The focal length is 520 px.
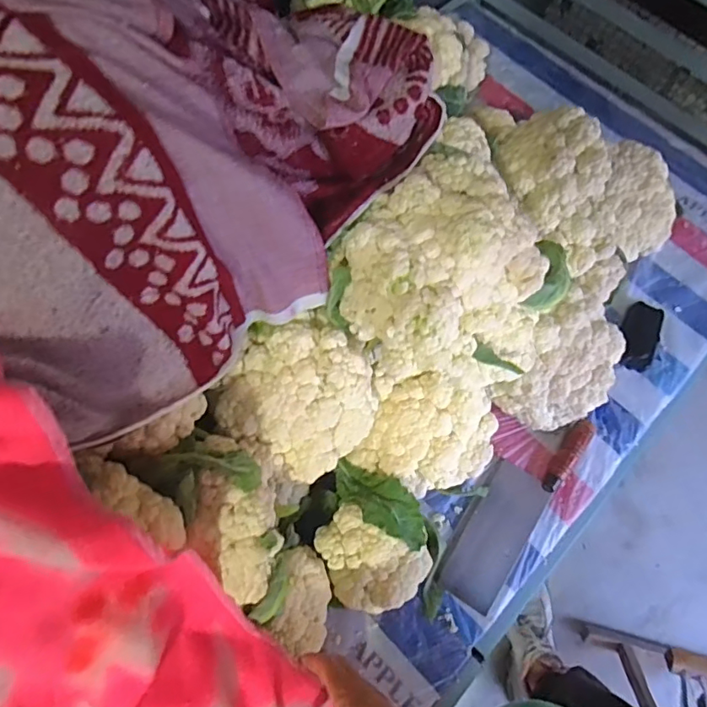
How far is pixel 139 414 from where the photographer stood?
424 mm

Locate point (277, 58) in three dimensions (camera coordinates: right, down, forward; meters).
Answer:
(-0.067, -0.263, 0.464)

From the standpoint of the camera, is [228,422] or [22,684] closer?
[22,684]

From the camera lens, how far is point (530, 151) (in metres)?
0.655

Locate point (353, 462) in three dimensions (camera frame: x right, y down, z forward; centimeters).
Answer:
(0.1, 13.3, 63.4)

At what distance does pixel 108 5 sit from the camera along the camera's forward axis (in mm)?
321

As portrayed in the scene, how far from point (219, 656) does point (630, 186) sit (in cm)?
77.6

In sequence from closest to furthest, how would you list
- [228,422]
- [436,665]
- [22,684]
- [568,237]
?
1. [22,684]
2. [228,422]
3. [436,665]
4. [568,237]

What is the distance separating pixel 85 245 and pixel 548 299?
1.508ft

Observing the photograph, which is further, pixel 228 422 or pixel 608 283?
pixel 608 283

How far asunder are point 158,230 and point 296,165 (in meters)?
0.179

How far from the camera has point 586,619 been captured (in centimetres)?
101.0

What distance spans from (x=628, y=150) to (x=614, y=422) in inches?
15.70

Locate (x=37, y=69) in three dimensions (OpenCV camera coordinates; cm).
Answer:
(-18.4, -16.5, 30.3)

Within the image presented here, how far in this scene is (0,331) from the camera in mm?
355

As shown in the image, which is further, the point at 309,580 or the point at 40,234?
the point at 309,580

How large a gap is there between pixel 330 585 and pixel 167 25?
1.846ft

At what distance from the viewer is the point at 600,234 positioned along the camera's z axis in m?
0.707

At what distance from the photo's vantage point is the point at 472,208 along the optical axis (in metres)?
0.495

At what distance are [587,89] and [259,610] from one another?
3.372ft

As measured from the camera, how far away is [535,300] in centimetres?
58.2

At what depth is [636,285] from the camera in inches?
32.34

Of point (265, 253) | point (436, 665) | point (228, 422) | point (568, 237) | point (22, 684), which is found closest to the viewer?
point (22, 684)
